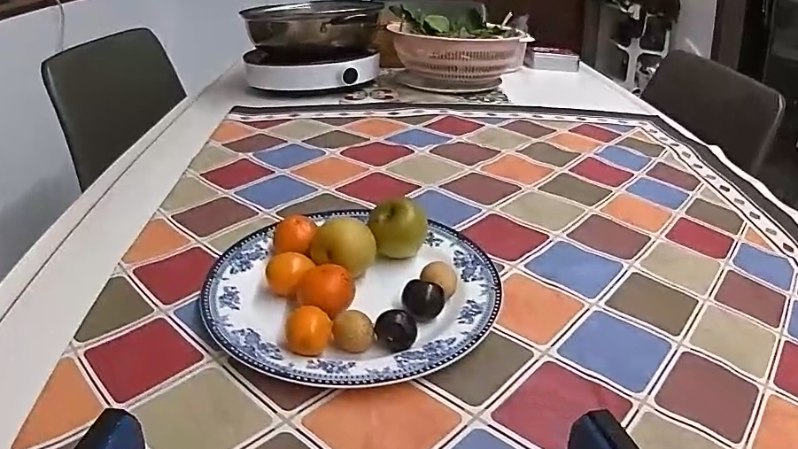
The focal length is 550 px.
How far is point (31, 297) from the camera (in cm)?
40.9
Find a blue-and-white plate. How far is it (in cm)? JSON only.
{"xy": [241, 315], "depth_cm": 37.2}
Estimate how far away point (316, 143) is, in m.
0.689
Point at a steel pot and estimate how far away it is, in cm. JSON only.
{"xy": [310, 27], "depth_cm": 83.8}
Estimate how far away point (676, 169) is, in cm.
62.4
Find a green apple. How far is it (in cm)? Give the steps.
Location: (399, 223)
Edge pixels: (388, 200), (411, 256)
Apparent size = √((411 − 388)² + (256 − 200)²) = 61 px
Physical size ≈ 4.7 cm
Depth = focal length × physical size / apparent size = 550 × 4.7 / 61 = 42.4 cm
